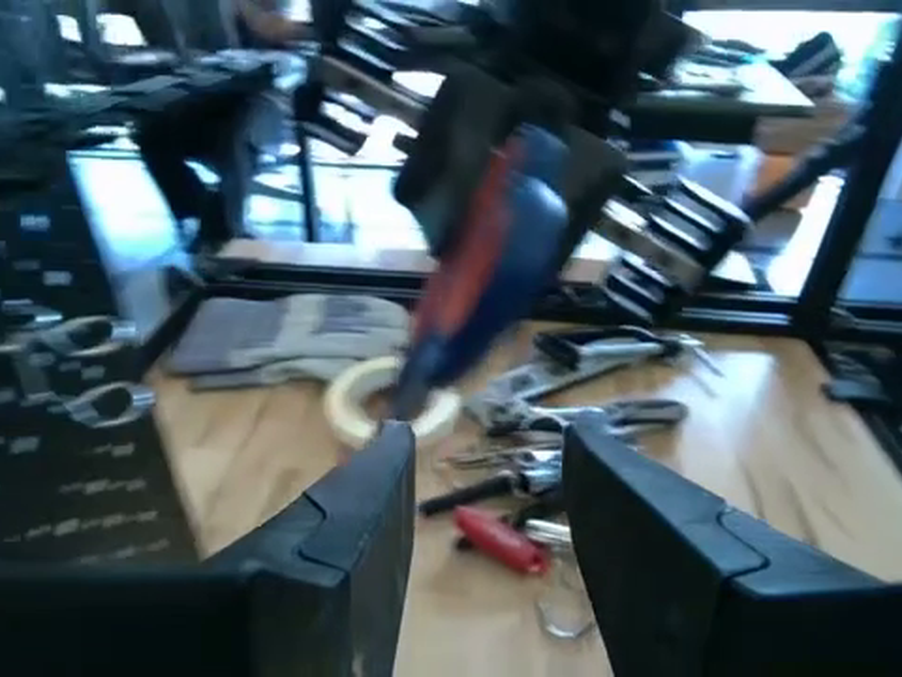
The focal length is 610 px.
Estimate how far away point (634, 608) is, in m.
0.074
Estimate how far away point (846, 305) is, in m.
0.719
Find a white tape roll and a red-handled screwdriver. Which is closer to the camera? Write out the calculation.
White tape roll: pixel (367, 377), depth ≈ 58.5 cm
Red-handled screwdriver: pixel (497, 538), depth ≈ 44.6 cm
Depths: 44.6 < 58.5
Answer: red-handled screwdriver
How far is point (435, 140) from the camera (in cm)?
21.8
